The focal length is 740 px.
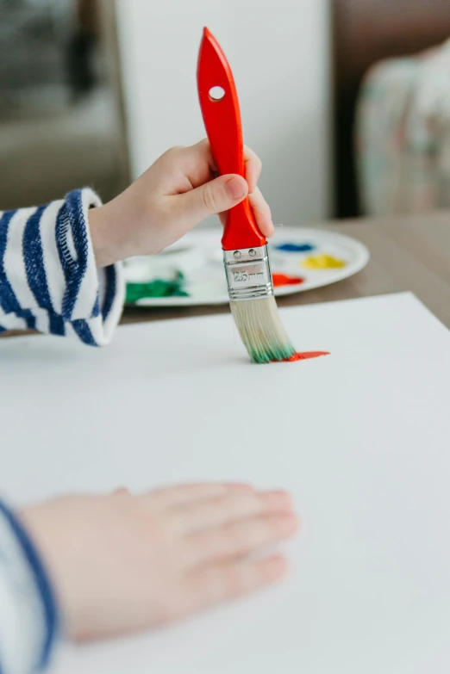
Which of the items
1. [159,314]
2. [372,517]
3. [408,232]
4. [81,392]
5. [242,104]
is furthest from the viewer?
[242,104]

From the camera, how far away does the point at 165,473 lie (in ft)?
1.40

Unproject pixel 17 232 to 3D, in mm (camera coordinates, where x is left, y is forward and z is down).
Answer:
(164, 584, -83)

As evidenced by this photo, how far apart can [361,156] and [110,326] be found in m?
1.62

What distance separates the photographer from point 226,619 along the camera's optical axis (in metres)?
0.31

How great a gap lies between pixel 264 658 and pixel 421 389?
0.85ft

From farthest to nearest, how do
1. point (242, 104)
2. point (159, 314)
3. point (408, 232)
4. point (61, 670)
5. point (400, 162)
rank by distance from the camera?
point (242, 104)
point (400, 162)
point (408, 232)
point (159, 314)
point (61, 670)

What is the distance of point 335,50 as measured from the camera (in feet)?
7.07

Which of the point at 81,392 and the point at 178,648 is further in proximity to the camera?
the point at 81,392

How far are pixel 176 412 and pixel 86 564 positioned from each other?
0.20m

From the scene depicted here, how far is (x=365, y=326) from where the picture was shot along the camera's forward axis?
625 mm

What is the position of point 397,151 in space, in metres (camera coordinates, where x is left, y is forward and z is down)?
(-0.44, 1.85, -0.47)

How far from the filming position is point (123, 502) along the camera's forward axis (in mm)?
352

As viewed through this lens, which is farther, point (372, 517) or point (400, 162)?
point (400, 162)

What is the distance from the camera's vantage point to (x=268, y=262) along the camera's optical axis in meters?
0.52

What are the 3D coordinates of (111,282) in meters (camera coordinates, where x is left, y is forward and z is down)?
(0.10, 0.63, -0.05)

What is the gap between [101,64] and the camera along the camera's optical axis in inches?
87.7

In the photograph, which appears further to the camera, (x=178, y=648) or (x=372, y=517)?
(x=372, y=517)

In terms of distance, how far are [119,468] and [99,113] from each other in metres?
2.06

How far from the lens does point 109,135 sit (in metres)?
2.32

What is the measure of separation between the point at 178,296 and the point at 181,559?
0.41 m

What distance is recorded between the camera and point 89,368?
0.59 meters

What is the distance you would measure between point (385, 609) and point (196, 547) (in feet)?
0.29
